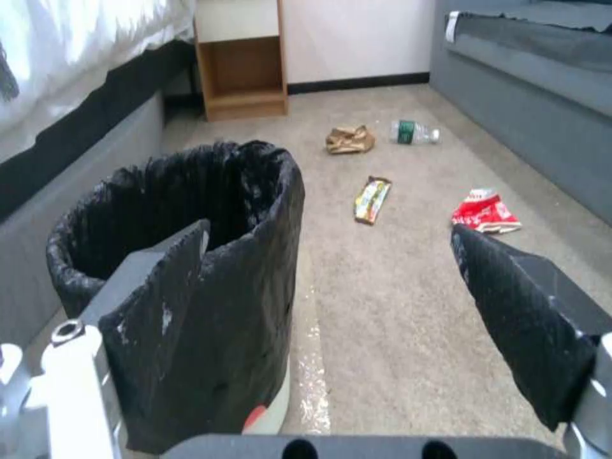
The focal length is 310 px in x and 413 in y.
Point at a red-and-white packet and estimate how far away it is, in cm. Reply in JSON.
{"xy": [485, 210], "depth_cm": 76.5}
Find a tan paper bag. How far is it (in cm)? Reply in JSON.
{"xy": [349, 139], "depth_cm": 112.2}
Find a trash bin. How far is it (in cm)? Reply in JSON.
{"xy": [248, 306], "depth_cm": 28.7}
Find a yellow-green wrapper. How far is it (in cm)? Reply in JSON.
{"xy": [372, 199], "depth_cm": 87.9}
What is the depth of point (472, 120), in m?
1.282
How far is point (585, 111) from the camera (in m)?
0.736
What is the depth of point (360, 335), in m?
0.558
